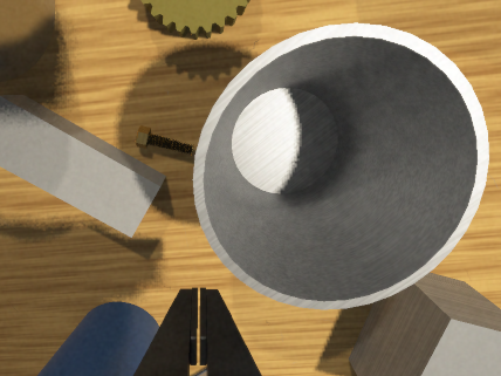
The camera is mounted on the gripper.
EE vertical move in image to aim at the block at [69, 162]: Up.
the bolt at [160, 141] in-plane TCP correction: 1.9 centimetres to the left, then 5.4 centimetres up.
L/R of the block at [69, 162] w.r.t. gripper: Left.
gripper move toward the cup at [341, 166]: 6.7 centimetres to the right, then 4.4 centimetres up, then 4.7 centimetres forward.
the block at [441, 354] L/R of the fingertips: Right.
